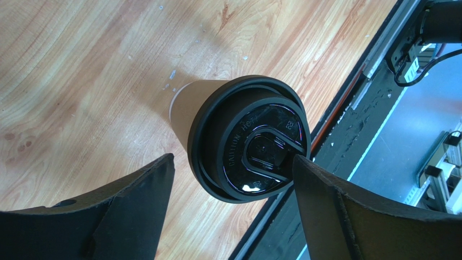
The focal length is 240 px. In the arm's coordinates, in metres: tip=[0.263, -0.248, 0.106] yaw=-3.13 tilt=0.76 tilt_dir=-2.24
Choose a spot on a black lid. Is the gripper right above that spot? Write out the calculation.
Black lid: pixel (249, 134)
Going straight down, the gripper lands at: (233, 162)
Gap right in the picture ≈ 0.005 m
Gap up in the picture ≈ 0.021 m
Picture right, in the arm's axes = (cos(yaw), sin(yaw)) = (cos(-3.13), sin(-3.13)) = (-1.000, -0.012)
Picture up, in the arm's axes = (-sin(yaw), cos(yaw)) = (0.012, -1.000)
Move = gap right × picture right + gap up × picture up = 0.005 × (-1.000, -0.012) + 0.021 × (0.012, -1.000) = (-0.005, -0.021) m
Target = tip + move = (0.263, -0.248) + (-0.005, -0.021) = (0.258, -0.269) m
Distance to move = √((-0.005)² + (-0.021)²) = 0.022 m
Lined up (within 0.02 m)? 0.022 ≥ 0.02, so no
